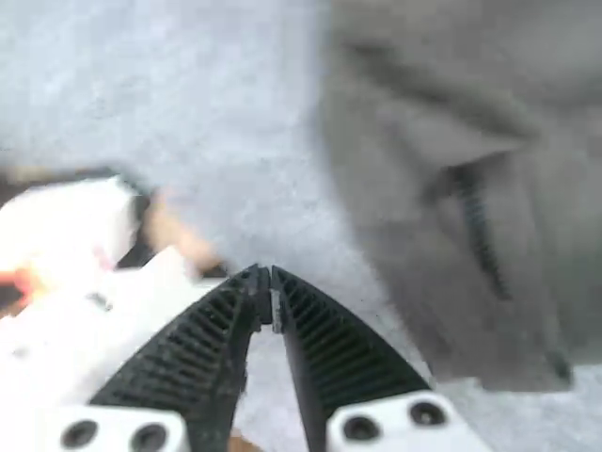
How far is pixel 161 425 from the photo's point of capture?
2.86 inches

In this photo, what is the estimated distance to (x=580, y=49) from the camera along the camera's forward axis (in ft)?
0.31

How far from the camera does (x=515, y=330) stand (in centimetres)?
13.8

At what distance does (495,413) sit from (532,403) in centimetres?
1.5

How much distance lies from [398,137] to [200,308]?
0.225 feet

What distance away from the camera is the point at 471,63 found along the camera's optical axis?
0.10m

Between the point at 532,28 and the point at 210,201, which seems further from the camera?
the point at 210,201

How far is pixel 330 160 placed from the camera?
125mm

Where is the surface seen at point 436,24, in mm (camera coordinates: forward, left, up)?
(99, -33, 45)

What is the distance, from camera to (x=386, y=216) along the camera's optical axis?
0.13 m

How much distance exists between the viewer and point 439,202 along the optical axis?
0.402ft

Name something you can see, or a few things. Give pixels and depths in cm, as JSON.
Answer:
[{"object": "shirt", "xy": [451, 187], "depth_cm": 11.9}]

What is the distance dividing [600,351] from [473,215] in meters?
0.06

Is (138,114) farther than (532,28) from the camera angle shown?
Yes

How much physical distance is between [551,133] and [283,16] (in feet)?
0.24

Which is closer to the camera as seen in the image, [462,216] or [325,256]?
[462,216]

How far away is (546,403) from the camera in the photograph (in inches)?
5.98

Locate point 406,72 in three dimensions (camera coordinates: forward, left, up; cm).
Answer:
(10.7, -2.8, 3.7)
